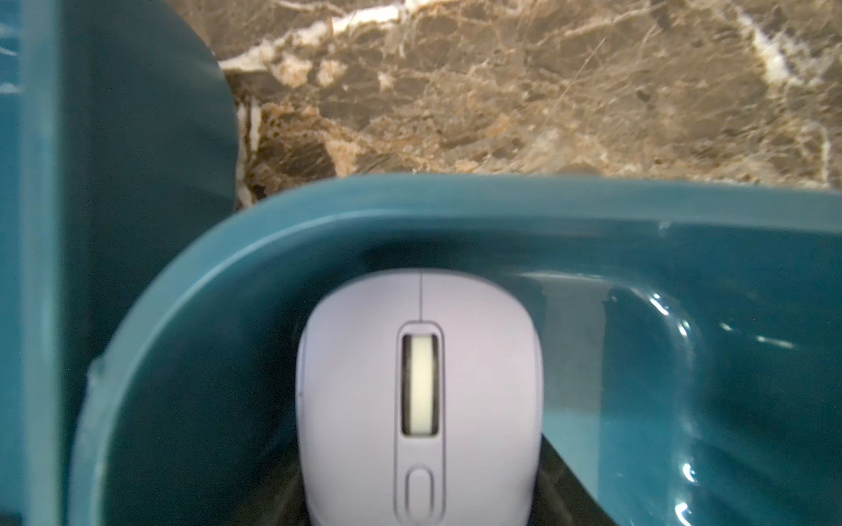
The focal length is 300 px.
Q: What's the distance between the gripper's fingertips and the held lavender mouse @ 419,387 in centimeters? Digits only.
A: 4.2
